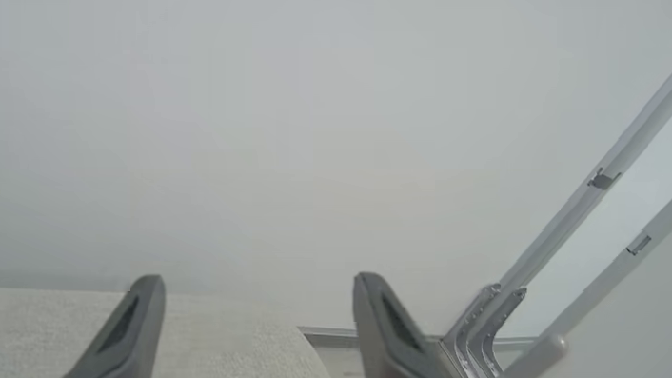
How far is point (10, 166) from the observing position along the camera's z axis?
507mm

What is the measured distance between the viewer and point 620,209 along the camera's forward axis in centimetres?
85.0

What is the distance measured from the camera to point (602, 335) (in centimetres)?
82.5

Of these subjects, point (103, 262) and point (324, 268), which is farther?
point (324, 268)

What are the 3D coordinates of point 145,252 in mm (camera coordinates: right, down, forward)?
(-270, 88, 627)

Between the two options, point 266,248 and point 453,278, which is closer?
point 266,248

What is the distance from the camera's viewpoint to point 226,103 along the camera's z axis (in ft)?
1.852

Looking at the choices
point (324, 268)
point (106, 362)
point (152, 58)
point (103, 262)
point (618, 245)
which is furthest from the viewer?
point (618, 245)

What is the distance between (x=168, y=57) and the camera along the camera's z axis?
1.695ft

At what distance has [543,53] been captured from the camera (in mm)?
678

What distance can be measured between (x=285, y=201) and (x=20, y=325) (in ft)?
1.319

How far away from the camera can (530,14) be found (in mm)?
644

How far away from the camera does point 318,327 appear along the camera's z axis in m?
0.814

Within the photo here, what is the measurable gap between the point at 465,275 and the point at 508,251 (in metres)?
0.081

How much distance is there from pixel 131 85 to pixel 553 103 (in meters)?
0.566

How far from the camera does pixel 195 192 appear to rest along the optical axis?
60.8 centimetres

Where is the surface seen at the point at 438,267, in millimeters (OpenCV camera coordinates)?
(170, 133, 826)

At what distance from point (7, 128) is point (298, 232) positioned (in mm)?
403

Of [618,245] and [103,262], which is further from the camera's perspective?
[618,245]

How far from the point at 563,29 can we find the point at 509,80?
0.272ft

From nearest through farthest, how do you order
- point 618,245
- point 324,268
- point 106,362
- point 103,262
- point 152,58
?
1. point 106,362
2. point 152,58
3. point 103,262
4. point 324,268
5. point 618,245

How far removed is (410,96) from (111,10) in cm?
37.1

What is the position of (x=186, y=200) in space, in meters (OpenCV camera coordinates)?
(-0.201, 0.013, 0.610)
